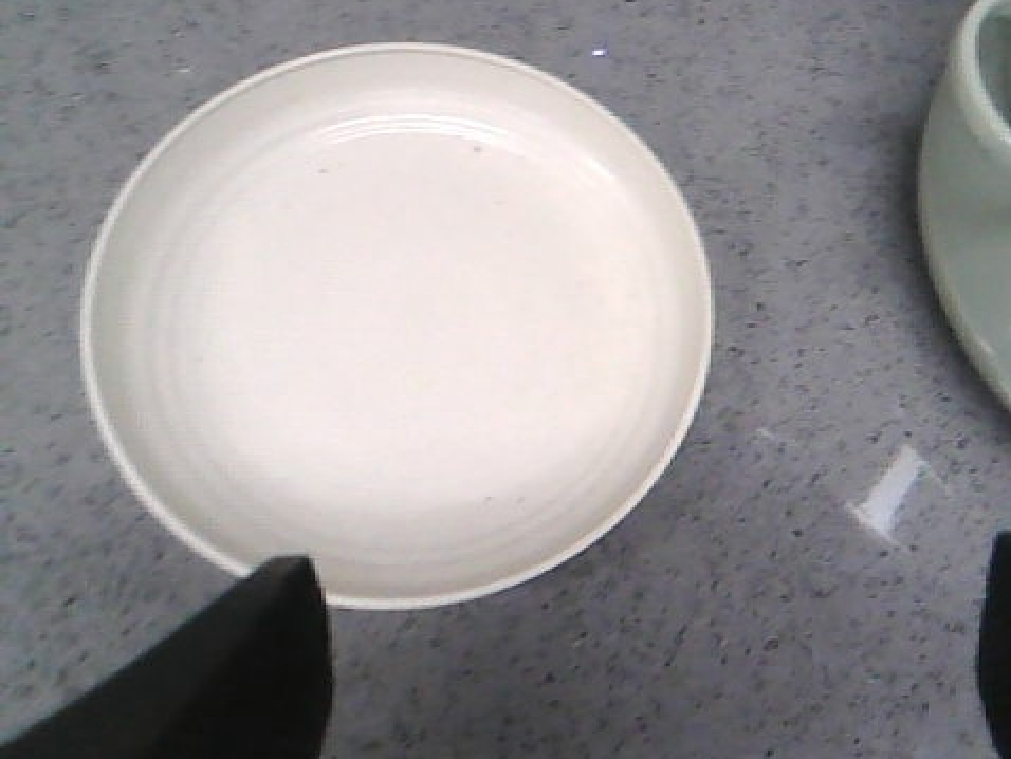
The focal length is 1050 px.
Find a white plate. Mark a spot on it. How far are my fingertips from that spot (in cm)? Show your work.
Where the fingertips would meet: pixel (654, 613), depth ≈ 12.0 cm
White plate: pixel (396, 309), depth ≈ 35.1 cm
Ahead = object depth - fingertip depth = 35.1 - 12.0 = 23.1 cm
Right of the fingertips ≈ -8.6 cm
Down from the fingertips ≈ -4.4 cm
Straight-line distance = sqrt(ahead^2 + right^2 + down^2) = sqrt(23.1^2 + (-8.6)^2 + (-4.4)^2) = 25.0 cm
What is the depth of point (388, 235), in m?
0.361
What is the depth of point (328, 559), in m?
0.311
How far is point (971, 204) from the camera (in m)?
0.344
